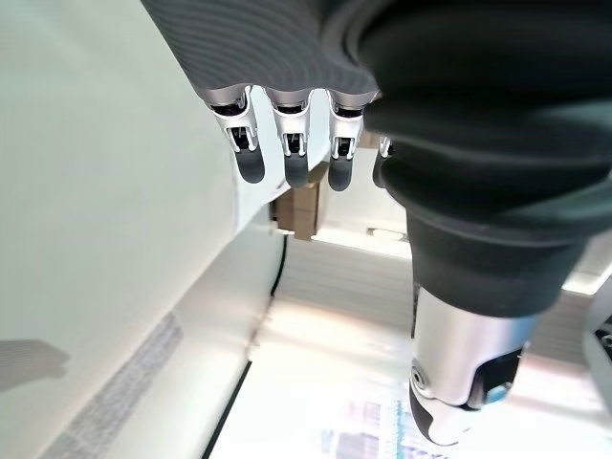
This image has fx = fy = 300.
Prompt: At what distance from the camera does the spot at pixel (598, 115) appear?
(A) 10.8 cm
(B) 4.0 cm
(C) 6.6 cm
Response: B

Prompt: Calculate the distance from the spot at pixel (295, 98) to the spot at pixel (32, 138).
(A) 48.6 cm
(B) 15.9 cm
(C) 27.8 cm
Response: C

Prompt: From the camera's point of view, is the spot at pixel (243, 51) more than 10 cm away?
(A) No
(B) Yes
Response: A

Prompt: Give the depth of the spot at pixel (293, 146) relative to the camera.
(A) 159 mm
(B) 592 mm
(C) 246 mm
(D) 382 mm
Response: A

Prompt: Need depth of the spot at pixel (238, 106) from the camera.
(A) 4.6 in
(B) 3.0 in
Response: A

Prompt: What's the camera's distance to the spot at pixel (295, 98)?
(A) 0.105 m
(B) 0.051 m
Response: A

